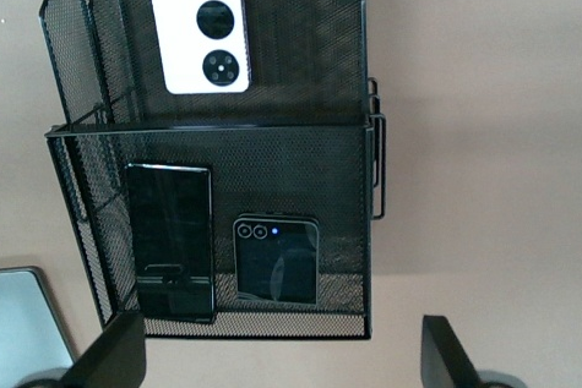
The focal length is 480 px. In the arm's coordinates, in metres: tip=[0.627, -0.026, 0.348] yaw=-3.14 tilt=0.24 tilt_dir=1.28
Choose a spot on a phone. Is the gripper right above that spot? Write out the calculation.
Phone: at (170, 196)
Spot straight below the gripper: (329, 96)
Gap right in the picture ≈ -0.129 m
Gap up in the picture ≈ -0.058 m
Picture right, in the arm's axes = (cos(yaw), sin(yaw)) = (cos(-3.14), sin(-3.14)) = (-1.000, -0.002)
Picture up, in the arm's axes = (-sin(yaw), cos(yaw)) = (0.002, -1.000)
Move = gap right * picture right + gap up * picture up = -0.129 * (-1.000, -0.002) + (-0.058) * (0.002, -1.000) = (0.129, 0.058) m
New position = tip + move = (0.627, -0.026) + (0.129, 0.058) = (0.756, 0.032) m
Distance to move = sqrt(0.129^2 + 0.058^2) = 0.141 m
Lined up (within 0.02 m)? 0.141 >= 0.02, so no
